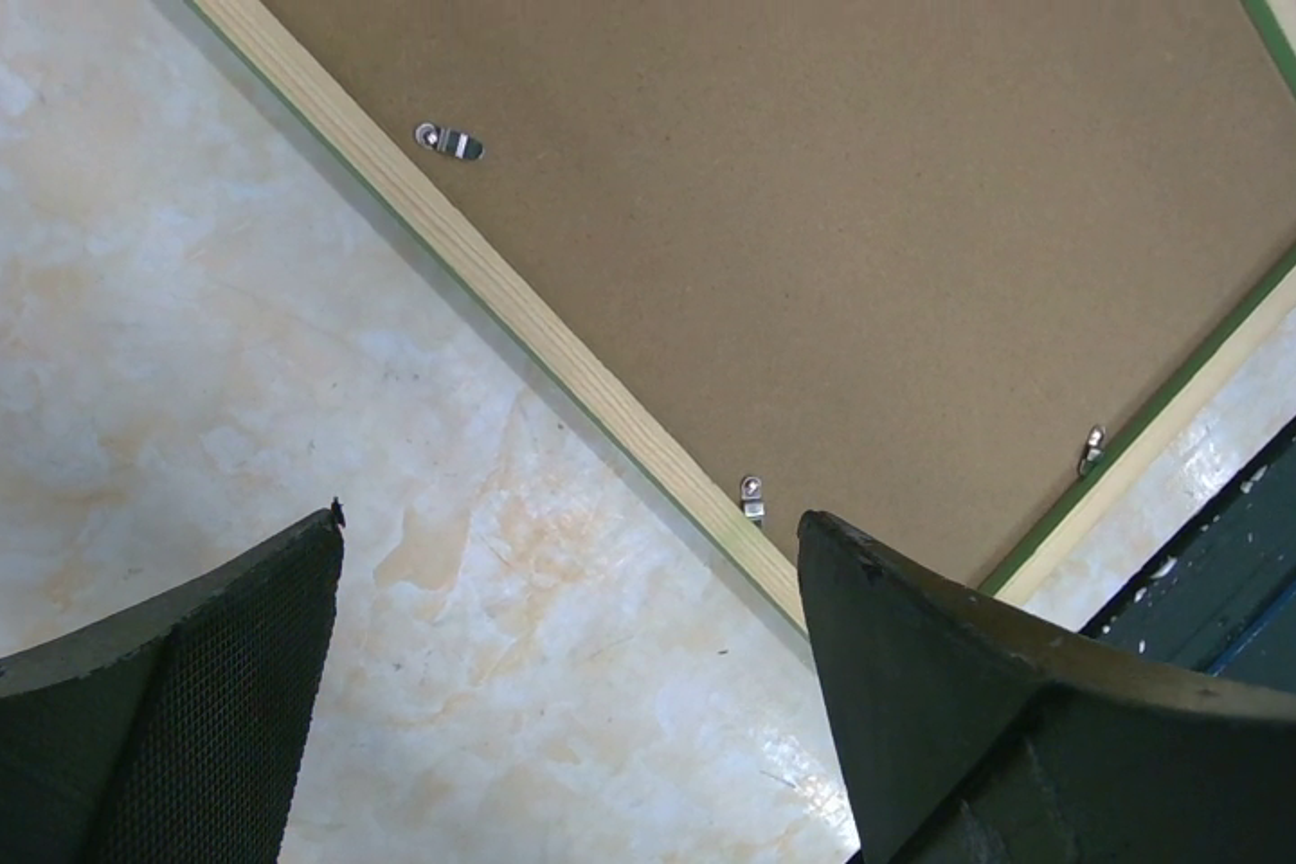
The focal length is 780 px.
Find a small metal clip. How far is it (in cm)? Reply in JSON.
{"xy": [438, 139], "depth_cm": 26.3}
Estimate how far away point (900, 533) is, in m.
0.325
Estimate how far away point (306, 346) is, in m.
0.273
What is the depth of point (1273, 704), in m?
0.060
